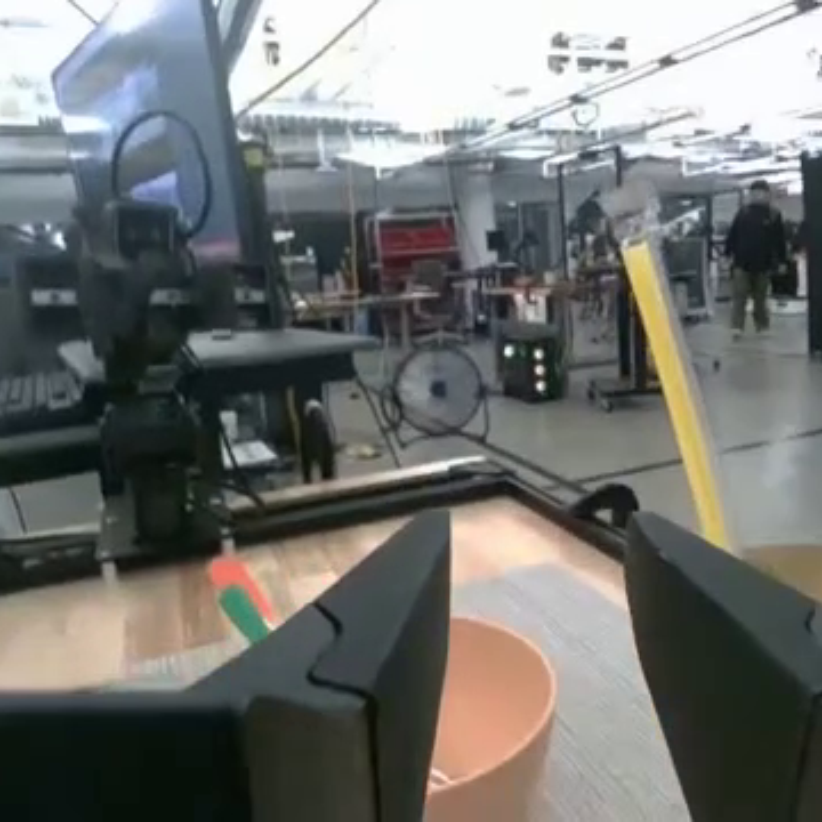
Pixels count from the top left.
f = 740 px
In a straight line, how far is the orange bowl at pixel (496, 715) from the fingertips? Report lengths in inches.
My estimate: 10.7 inches.
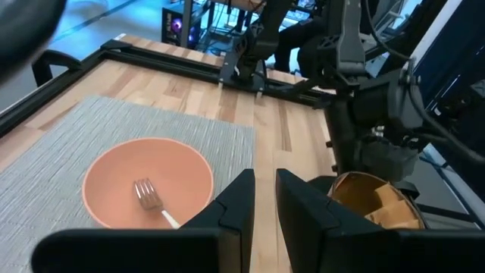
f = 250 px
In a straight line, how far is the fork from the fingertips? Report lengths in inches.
My estimate: 10.3 inches.
